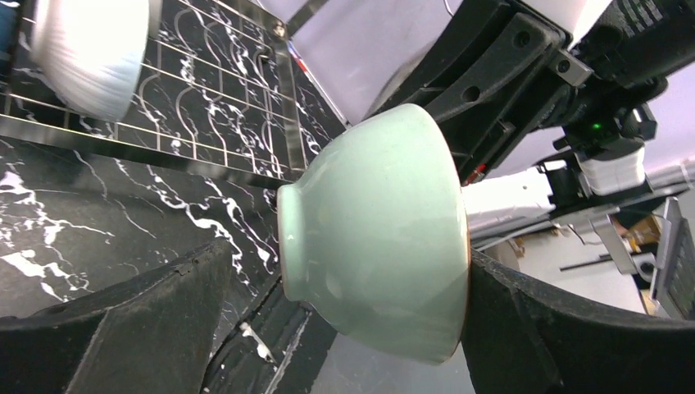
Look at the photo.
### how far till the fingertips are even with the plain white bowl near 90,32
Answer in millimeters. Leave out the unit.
178

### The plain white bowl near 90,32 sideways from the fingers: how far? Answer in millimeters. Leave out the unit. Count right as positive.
-183

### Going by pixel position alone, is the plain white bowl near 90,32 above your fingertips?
yes

